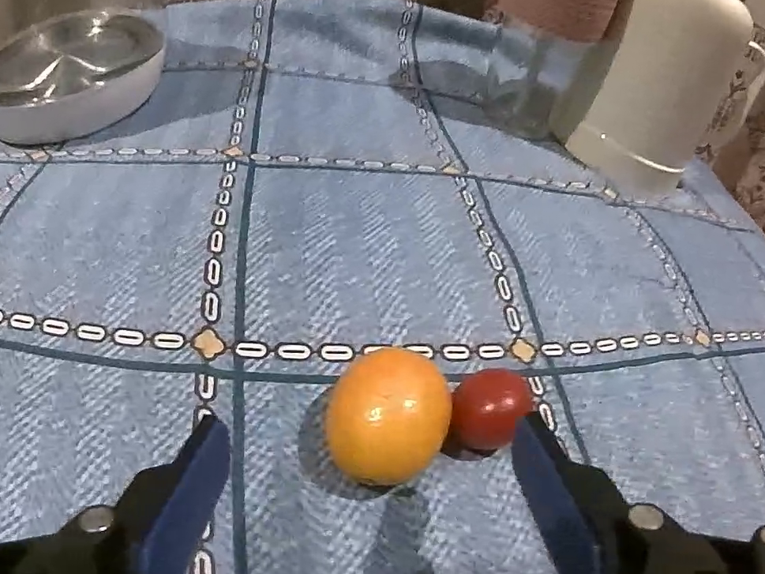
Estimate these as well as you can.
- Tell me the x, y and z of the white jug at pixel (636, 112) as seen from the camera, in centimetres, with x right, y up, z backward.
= (19.8, 13.4, -30.6)
